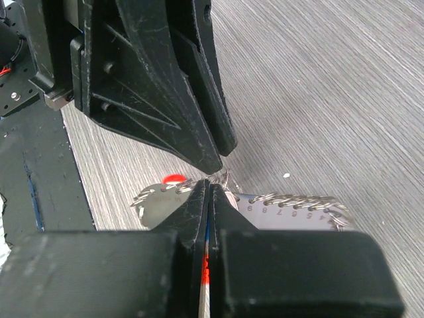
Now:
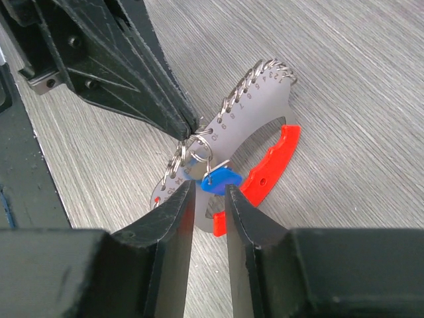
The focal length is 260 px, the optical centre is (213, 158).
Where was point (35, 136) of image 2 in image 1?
[64, 127]
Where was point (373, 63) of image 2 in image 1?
[411, 74]
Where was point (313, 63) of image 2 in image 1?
[346, 70]
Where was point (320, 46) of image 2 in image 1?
[355, 54]
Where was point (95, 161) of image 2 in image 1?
[120, 154]
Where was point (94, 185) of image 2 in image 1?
[117, 177]
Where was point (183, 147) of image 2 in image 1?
moved
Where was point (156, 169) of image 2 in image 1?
[179, 166]
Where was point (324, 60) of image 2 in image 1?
[358, 68]
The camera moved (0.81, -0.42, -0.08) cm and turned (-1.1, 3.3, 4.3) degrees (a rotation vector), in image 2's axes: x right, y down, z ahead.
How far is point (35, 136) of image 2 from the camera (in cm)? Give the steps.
Match in image 1: (64, 127)
Lens distortion: small
Corrected for the turn = (64, 127) rotated by (1.1, -3.3, -4.3) degrees = (41, 133)
Disparity in x = 41 - 35 = 6 px, too small to triangulate
Depth: about 29.9 cm
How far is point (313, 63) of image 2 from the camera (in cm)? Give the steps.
Match in image 1: (346, 70)
Lens distortion: small
Corrected for the turn = (346, 70) rotated by (1.1, -3.3, -4.3) degrees = (322, 58)
Disparity in x = 322 - 313 = 9 px, too small to triangulate
Depth: about 24.9 cm
